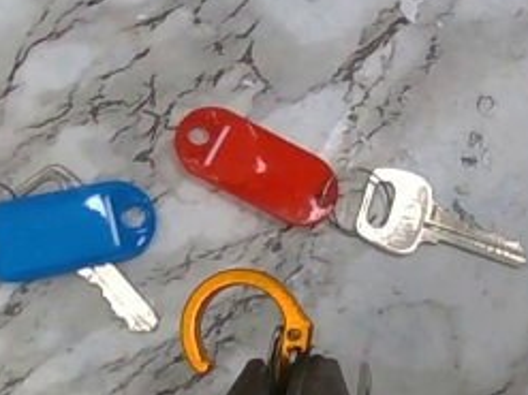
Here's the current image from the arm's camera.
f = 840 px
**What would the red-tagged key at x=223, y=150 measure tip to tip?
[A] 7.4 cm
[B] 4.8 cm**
[B] 4.8 cm

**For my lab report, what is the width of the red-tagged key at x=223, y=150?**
2.0 cm

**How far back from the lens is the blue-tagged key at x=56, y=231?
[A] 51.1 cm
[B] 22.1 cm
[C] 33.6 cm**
[B] 22.1 cm

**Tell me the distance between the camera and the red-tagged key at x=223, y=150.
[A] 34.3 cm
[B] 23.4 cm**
[B] 23.4 cm

